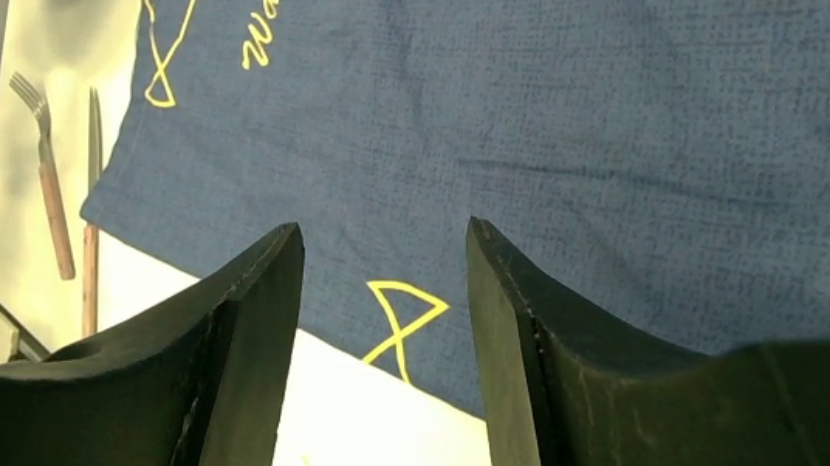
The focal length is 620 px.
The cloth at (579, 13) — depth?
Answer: Approximately 24.7 centimeters.
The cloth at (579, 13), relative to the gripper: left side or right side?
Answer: Right, as far as I can tell.
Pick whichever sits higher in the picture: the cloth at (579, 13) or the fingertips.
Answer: In the picture, the cloth at (579, 13) appears higher than the fingertips.
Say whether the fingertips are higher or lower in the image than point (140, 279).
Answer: The fingertips are higher in the image.
